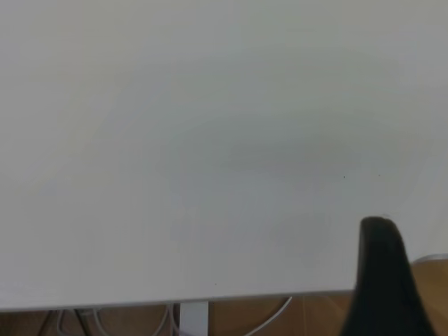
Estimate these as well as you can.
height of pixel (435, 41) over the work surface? Its height is 0.0 cm.
